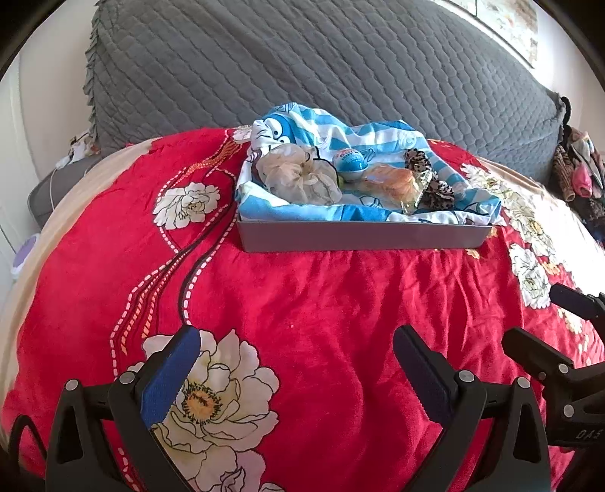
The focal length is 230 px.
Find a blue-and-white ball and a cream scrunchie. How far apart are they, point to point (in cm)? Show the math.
Blue-and-white ball: at (350, 164), depth: about 28.1 cm
Cream scrunchie: at (299, 176), depth: about 22.3 cm
Offset across the image: about 7.8 cm
Depth offset = 28.1 - 22.3 = 5.8 cm
Distance = sqrt(offset across the image^2 + depth offset^2) = sqrt(7.8^2 + 5.8^2) = 9.7 cm
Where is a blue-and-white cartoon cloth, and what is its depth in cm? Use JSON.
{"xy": [303, 125], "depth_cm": 31.5}
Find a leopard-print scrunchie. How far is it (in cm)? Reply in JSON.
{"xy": [441, 196], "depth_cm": 24.8}
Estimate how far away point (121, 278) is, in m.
0.180
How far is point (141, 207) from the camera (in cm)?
24.5
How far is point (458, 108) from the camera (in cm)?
51.6
